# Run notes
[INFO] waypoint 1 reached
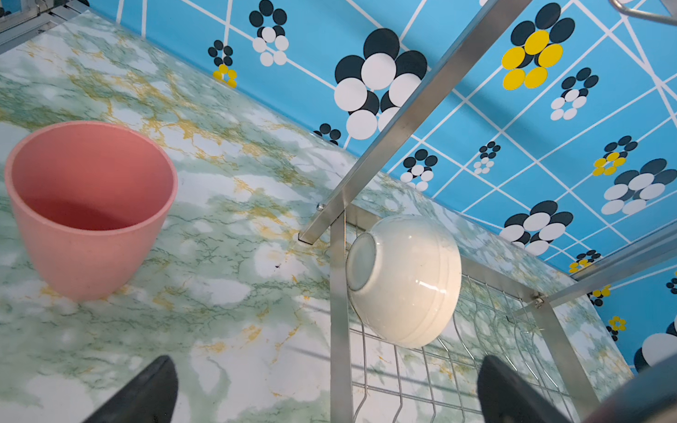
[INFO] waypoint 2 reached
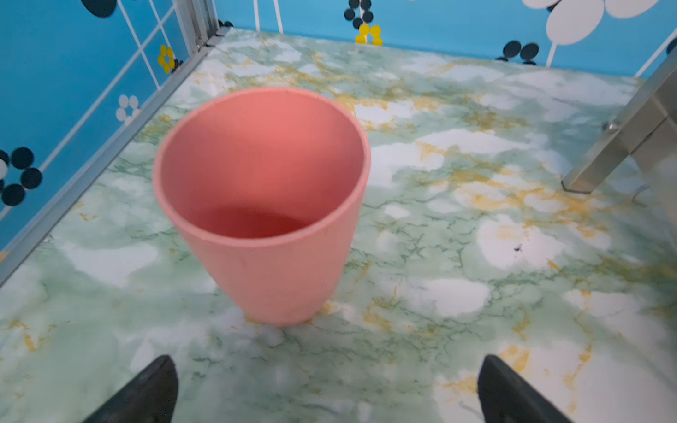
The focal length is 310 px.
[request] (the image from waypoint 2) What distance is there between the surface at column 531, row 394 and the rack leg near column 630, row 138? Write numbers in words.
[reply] twenty-three centimetres
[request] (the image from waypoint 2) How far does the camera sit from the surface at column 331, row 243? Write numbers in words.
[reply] eleven centimetres
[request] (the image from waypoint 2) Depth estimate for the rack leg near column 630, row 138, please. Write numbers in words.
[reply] twenty-two centimetres
